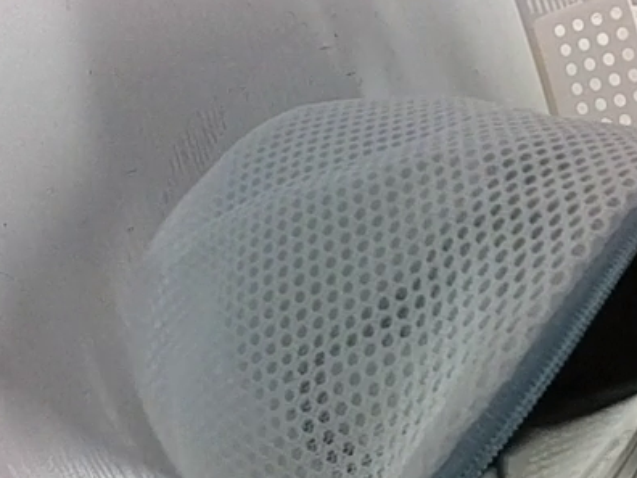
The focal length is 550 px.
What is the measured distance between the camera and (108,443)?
176mm

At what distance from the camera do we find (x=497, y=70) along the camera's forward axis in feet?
1.105

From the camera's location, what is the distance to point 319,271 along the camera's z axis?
105 mm

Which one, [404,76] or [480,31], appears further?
[480,31]

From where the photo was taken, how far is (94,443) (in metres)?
0.172

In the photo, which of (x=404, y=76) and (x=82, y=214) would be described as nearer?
(x=82, y=214)

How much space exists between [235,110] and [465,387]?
0.171 metres

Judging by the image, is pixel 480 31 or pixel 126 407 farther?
pixel 480 31

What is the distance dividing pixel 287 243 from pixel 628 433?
437mm

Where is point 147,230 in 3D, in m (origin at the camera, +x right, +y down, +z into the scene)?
(-0.062, -0.004, 0.194)

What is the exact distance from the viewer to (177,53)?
0.680 ft

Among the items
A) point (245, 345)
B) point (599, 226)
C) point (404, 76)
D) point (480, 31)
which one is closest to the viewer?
point (599, 226)

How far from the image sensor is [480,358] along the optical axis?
0.257 feet

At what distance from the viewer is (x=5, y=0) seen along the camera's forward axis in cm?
16.7

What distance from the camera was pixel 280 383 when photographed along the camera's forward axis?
0.328ft

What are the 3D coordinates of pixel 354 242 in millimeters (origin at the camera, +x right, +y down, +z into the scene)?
(7, 1, 103)

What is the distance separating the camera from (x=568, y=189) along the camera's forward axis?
0.278ft

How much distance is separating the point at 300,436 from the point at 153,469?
11.7 cm

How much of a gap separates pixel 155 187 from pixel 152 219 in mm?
12

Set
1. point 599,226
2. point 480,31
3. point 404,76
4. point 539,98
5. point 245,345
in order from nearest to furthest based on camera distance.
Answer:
point 599,226
point 245,345
point 404,76
point 480,31
point 539,98

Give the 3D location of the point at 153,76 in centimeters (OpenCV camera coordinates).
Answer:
(-6.4, -6.3, 20.0)

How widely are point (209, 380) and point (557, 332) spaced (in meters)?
0.070

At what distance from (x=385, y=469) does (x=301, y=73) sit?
0.646 feet
